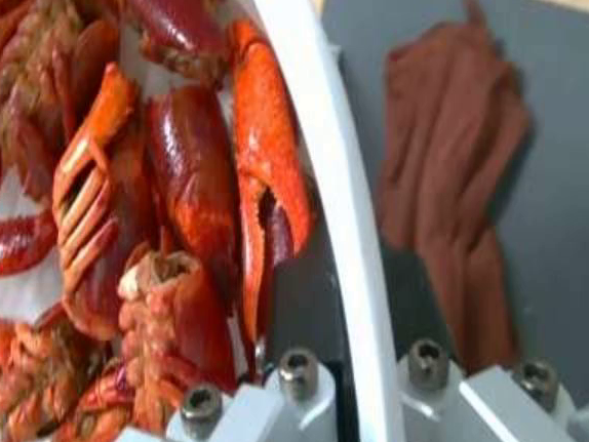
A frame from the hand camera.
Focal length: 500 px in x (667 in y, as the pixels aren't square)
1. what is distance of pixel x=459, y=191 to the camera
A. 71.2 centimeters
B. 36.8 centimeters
B
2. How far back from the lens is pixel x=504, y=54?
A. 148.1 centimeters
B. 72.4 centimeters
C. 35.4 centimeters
C
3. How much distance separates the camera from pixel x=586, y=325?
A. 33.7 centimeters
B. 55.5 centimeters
A
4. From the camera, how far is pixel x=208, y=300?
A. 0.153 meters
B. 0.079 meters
A
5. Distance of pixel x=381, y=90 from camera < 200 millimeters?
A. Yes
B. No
B
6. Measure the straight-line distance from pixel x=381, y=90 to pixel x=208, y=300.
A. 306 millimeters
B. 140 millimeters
A
